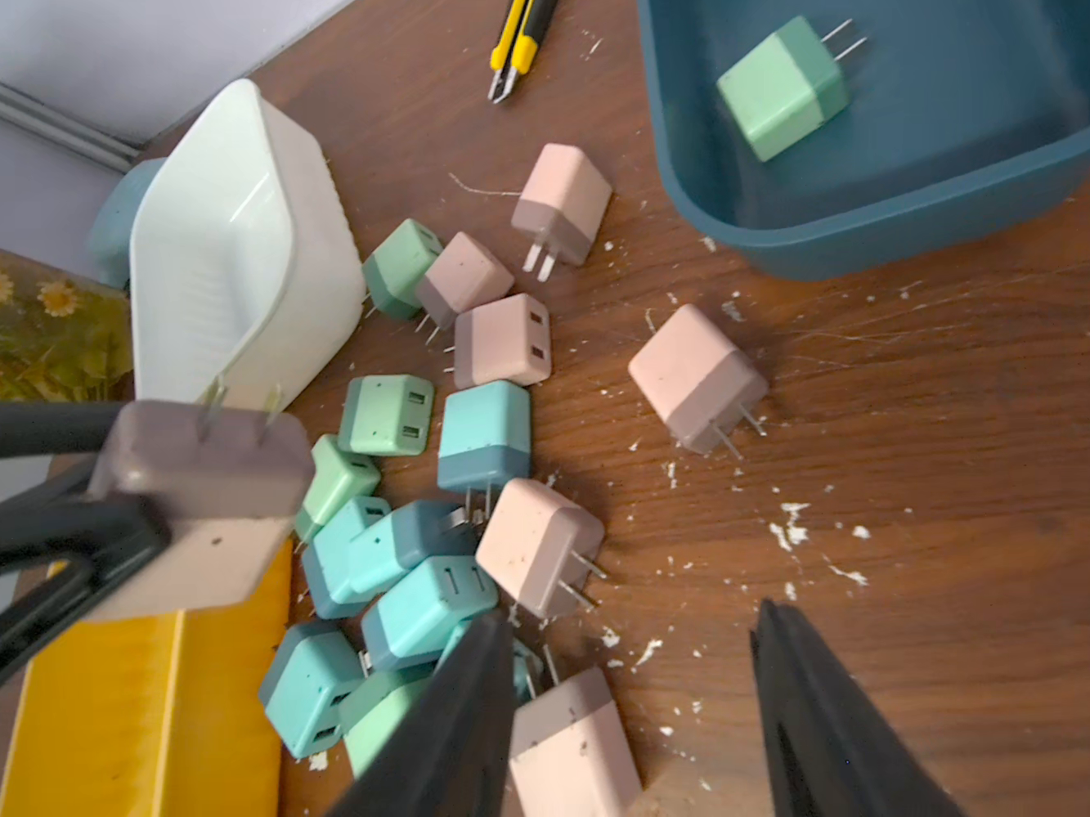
> Which is farther away in this picture, the pale pink plug at [701, 385] or the blue box at [484, 443]?
the blue box
> Measure the width of the blue box at [484, 443] from the image. Report lengths in centimeters.
roughly 4.9 cm
> Please tell me the depth of the teal-blue plug at [315, 675] as seen from the camera. Report lengths in centimeters.
roughly 28.6 cm
